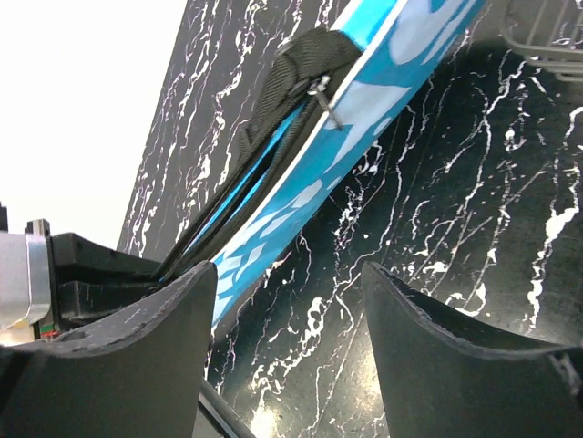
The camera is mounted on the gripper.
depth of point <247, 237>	285 millimeters
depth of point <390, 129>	381 millimeters
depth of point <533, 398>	48 millimeters
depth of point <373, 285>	128 millimeters
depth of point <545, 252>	279 millimeters
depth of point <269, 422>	438 millimeters
